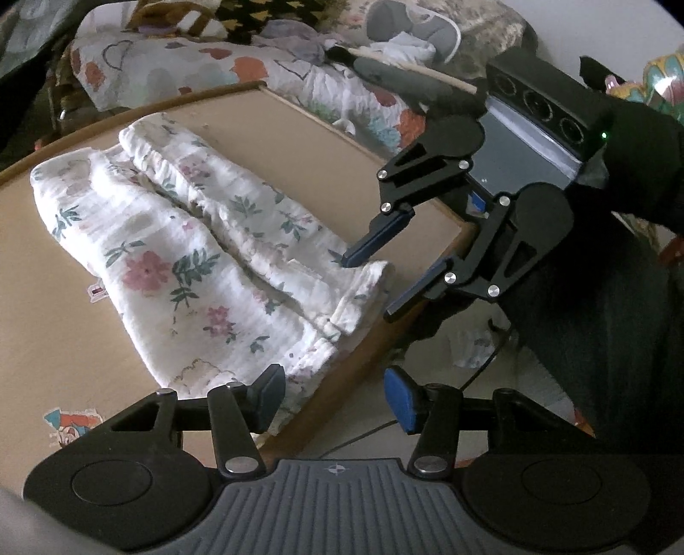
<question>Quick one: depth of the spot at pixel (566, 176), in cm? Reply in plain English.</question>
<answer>The z-distance from the camera to the spot at pixel (566, 176) is 15.9 cm.</answer>
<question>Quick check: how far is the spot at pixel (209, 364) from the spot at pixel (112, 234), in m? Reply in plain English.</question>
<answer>The distance separating the spot at pixel (209, 364) and the spot at pixel (112, 234) is roughly 0.101 m.</answer>
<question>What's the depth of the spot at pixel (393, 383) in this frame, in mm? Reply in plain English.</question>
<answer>The depth of the spot at pixel (393, 383) is 129 mm.</answer>
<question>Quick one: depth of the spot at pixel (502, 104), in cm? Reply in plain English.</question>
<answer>Looking through the camera, the spot at pixel (502, 104) is about 17.1 cm away.</answer>
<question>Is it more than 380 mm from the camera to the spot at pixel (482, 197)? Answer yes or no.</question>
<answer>no</answer>
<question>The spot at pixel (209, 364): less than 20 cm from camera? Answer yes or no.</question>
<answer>yes</answer>
